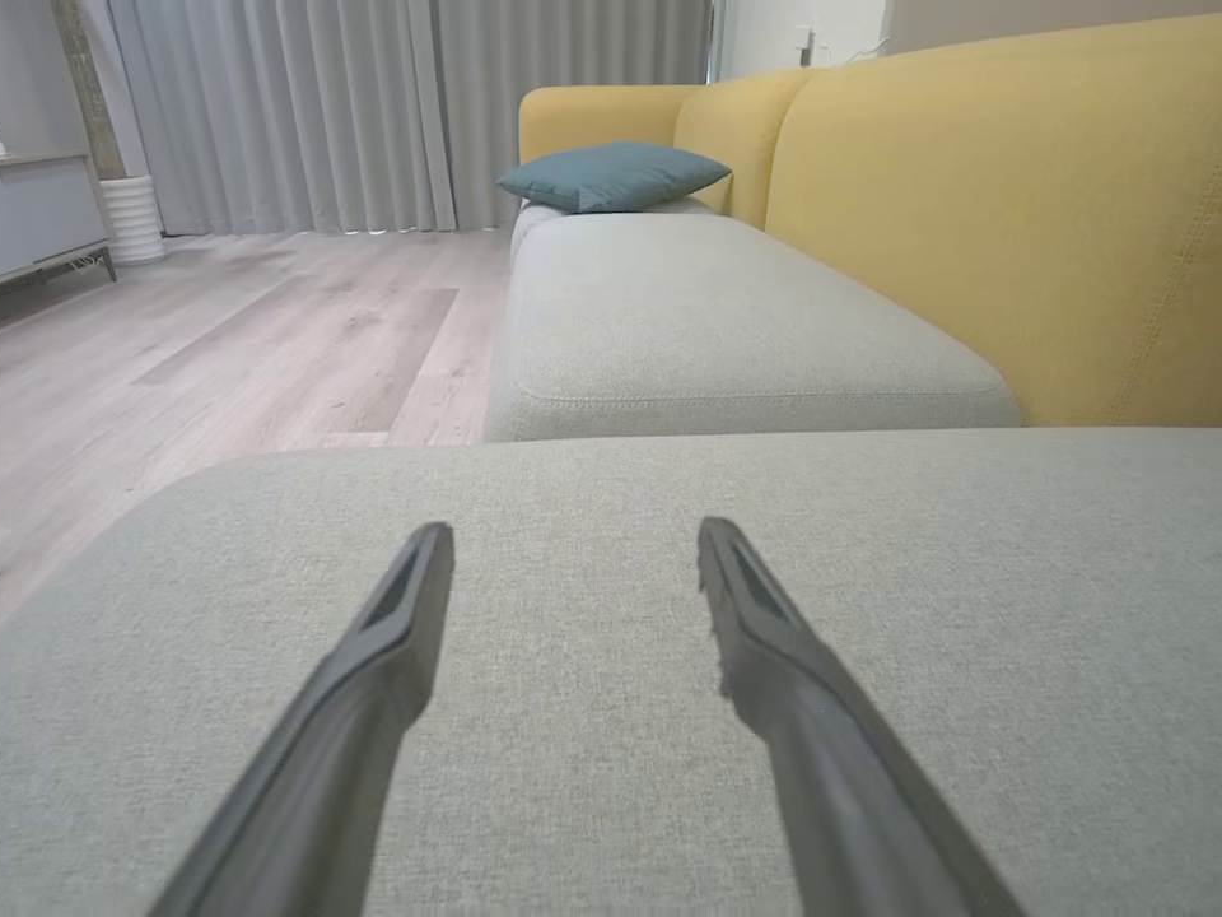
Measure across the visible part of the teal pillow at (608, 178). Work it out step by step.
True span ≈ 61.9 cm
Opposite edges: (503, 188), (726, 167)
Span in pixels = √((726 - 503)² + (188 - 167)²) = 224 px
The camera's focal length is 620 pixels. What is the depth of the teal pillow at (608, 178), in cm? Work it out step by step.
Distance = focal length × true span / span in pixels = 620 × 61.9 / 224 = 171.3 cm
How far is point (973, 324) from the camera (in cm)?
75.9
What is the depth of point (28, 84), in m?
2.437
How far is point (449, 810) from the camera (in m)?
0.206
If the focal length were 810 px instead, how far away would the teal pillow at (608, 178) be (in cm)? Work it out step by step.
Distance = focal length × true span / span in pixels = 810 × 61.9 / 224 = 223.8 cm
